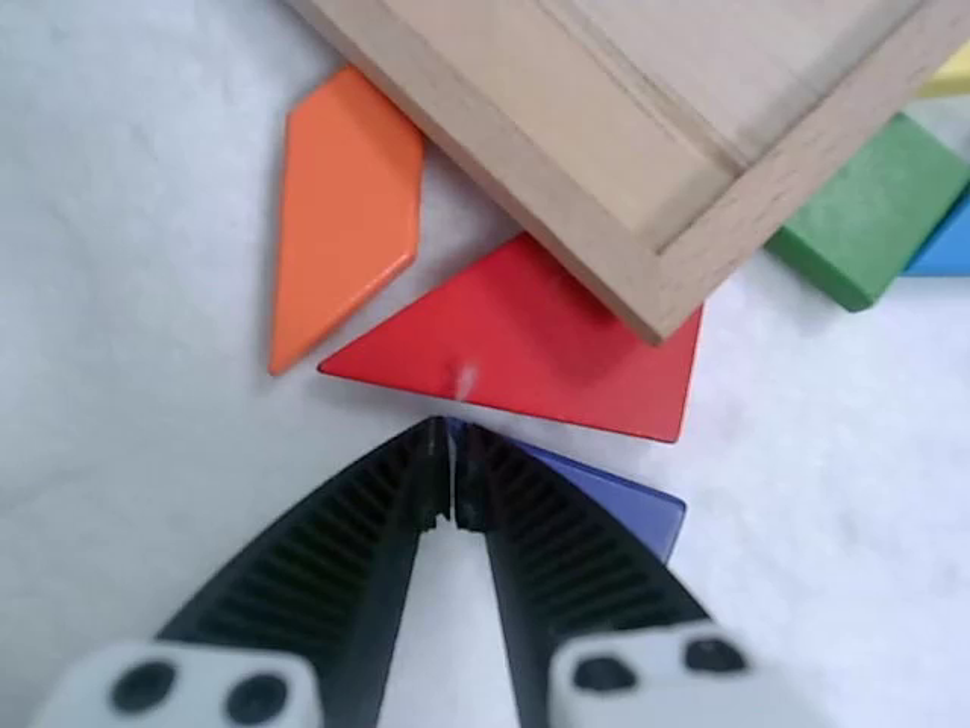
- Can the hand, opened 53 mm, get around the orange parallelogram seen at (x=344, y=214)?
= Yes
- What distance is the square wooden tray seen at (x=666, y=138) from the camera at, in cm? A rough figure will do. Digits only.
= 13
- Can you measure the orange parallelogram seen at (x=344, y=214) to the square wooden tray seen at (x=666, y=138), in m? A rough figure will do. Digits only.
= 0.06
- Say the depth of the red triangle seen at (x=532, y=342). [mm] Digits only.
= 136
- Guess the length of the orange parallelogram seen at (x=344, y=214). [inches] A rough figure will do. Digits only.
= 2
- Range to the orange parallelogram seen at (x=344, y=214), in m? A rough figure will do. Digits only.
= 0.13
